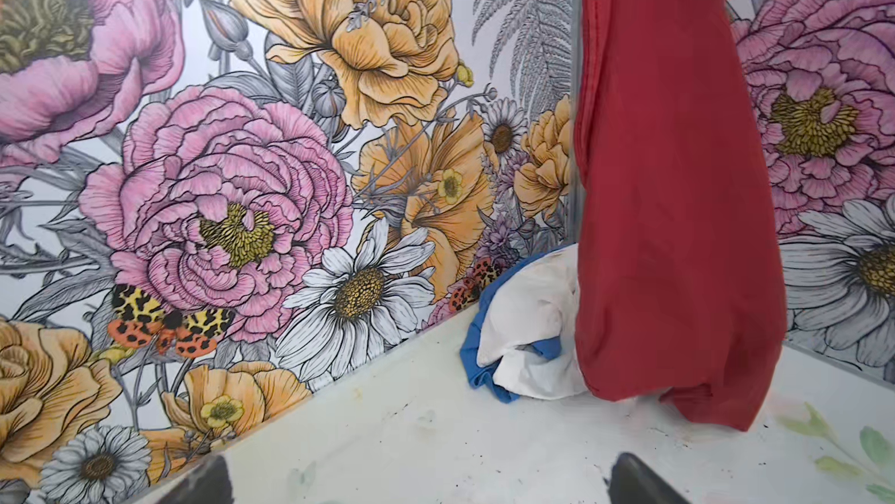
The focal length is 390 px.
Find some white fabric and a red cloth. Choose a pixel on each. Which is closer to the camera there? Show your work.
White fabric: at (533, 308), depth: about 65.8 cm
Red cloth: at (717, 304), depth: about 40.3 cm
Comparison: 40.3 < 65.8
Closer to the camera: red cloth
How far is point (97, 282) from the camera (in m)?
0.502
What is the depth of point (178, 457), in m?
0.629
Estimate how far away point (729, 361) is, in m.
0.432
